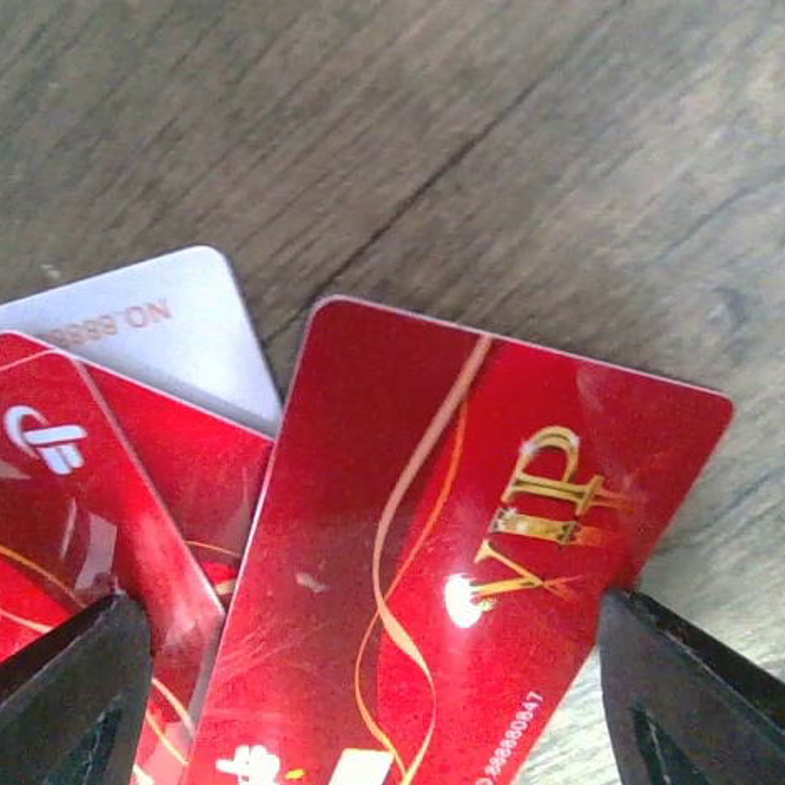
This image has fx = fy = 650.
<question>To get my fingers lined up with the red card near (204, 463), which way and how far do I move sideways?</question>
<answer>Left by 2.2 centimeters.</answer>
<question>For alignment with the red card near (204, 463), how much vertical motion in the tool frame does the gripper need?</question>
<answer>Up by 2.9 centimeters.</answer>
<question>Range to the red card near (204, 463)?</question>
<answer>Approximately 8.3 centimeters.</answer>
